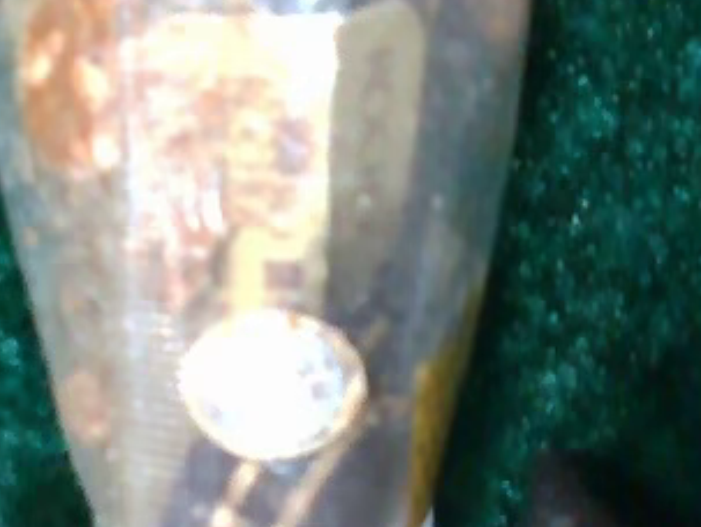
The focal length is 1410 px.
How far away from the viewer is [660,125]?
13.8 cm

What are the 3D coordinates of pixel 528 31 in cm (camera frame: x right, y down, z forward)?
(1.7, -2.2, 13.3)

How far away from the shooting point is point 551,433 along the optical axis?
0.147 meters

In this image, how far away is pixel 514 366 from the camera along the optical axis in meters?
0.144

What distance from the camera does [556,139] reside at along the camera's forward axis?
0.137m

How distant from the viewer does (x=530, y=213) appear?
13.9cm

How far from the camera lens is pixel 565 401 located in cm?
14.6

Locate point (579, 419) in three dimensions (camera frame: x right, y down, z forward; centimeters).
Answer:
(2.3, 1.6, 14.7)

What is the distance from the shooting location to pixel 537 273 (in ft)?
0.463

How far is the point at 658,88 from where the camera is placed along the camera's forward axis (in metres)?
0.136

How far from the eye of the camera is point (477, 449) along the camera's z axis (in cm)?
14.7
